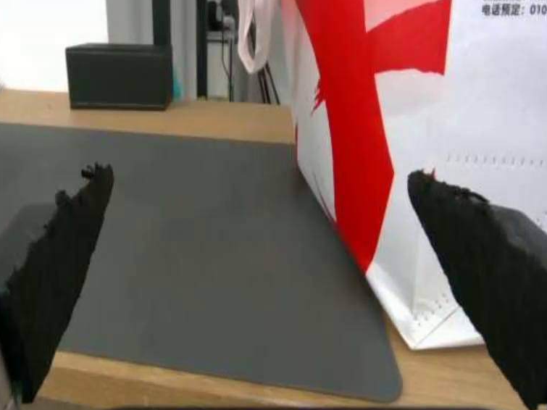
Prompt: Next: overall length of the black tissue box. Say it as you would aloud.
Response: Twenty-one centimetres.

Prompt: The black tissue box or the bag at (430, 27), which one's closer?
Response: The bag.

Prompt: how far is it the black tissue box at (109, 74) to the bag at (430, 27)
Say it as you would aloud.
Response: Sixty-five centimetres.

